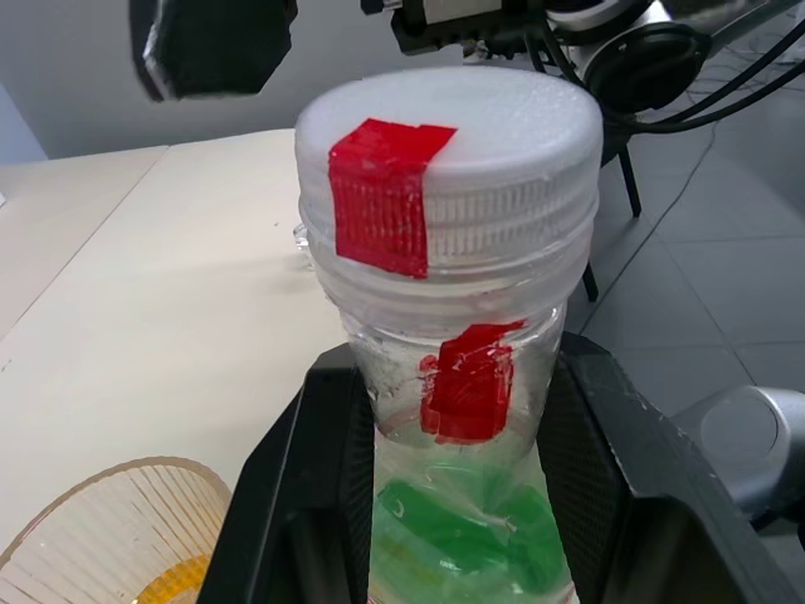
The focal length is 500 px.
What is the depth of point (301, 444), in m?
0.064
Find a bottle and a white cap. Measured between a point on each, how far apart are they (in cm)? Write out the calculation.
Bottle: at (448, 179), depth ≈ 5.2 cm
White cap: at (510, 188), depth ≈ 5.3 cm
Gap across the image ≈ 0.7 cm
Depth gap = 5.3 - 5.2 = 0.1 cm
Straight-line distance = sqrt(gap across the image^2 + depth gap^2) = sqrt(0.7^2 + 0.1^2) = 0.7 cm
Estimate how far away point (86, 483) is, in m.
0.153
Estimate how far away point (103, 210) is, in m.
0.512
